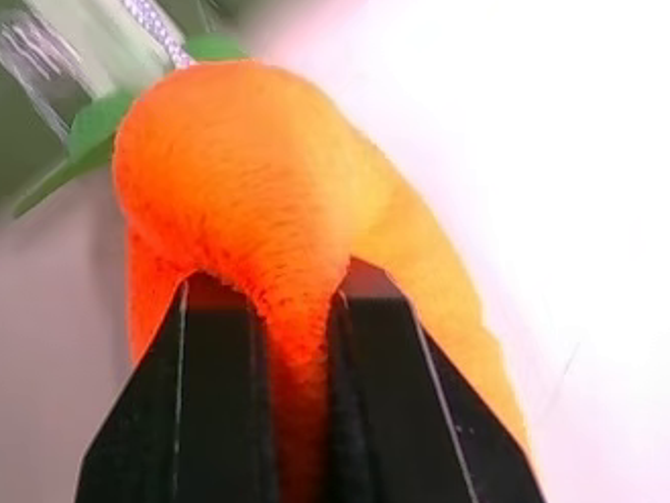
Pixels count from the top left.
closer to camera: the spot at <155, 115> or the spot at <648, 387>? The spot at <155, 115>.
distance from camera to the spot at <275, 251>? Close to 0.080 meters.
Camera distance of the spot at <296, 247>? The camera is 0.081 meters from the spot at <296, 247>.
